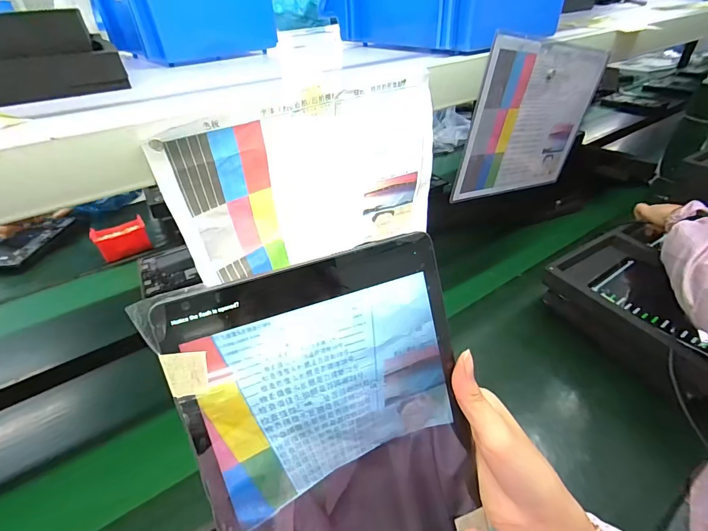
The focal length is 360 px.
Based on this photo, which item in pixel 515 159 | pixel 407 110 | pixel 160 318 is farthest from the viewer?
pixel 515 159

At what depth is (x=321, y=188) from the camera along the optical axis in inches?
15.79

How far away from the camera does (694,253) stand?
1.698 feet

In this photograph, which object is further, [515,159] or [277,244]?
[515,159]

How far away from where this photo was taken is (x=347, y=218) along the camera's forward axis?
44.5 cm

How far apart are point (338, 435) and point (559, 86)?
57.3 centimetres

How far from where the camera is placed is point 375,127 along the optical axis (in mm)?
386

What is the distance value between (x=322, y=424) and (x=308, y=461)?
2.4cm

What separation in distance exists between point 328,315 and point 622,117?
220.7cm

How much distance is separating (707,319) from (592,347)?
0.596ft

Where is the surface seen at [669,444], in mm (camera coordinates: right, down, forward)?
(494, 280, 570)

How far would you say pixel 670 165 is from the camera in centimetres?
104.1

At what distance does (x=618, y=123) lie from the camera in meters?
1.85

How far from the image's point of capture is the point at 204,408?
204mm

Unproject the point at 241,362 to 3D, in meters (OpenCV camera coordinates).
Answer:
(-0.065, 0.056, 0.208)

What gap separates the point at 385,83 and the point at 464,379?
29.8cm

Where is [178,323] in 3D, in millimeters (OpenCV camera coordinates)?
(-95, 32, 197)

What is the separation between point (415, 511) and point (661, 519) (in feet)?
1.60

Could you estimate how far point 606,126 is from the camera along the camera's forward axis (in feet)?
6.17

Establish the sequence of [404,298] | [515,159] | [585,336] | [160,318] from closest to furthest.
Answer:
1. [160,318]
2. [404,298]
3. [515,159]
4. [585,336]

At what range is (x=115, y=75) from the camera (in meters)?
0.39

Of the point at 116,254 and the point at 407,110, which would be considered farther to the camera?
the point at 116,254

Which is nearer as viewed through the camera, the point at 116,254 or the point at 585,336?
the point at 585,336
